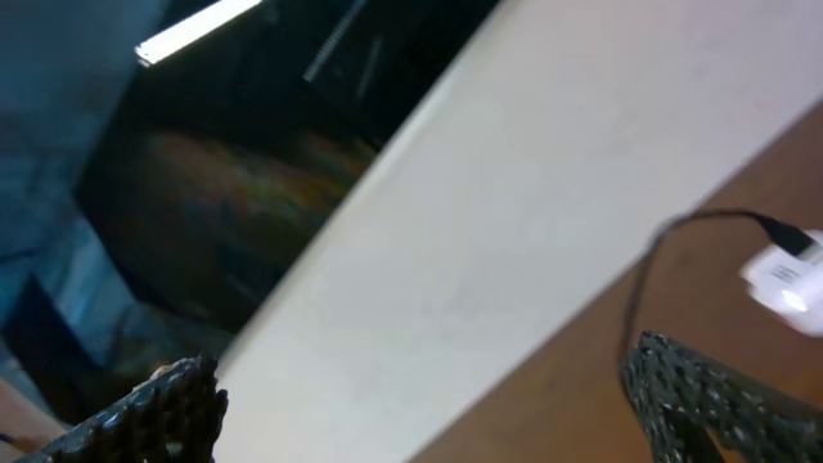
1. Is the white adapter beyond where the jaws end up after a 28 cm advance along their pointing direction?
No
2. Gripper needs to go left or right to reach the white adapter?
The white adapter? right.
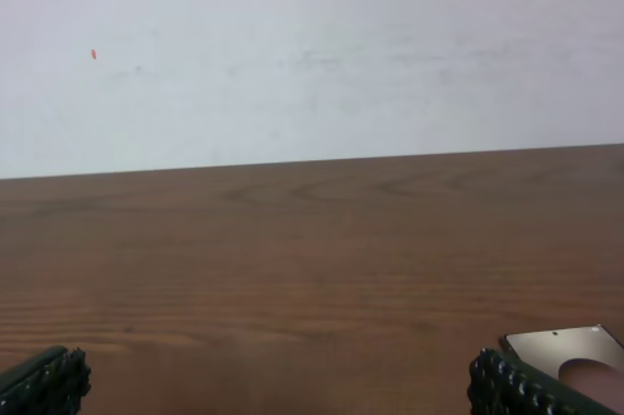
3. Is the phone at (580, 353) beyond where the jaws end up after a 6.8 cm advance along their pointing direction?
Yes
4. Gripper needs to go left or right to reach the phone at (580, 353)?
The phone at (580, 353)? right.
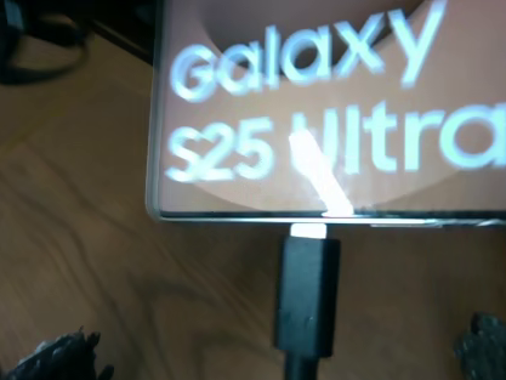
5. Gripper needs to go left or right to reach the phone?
The phone? right.
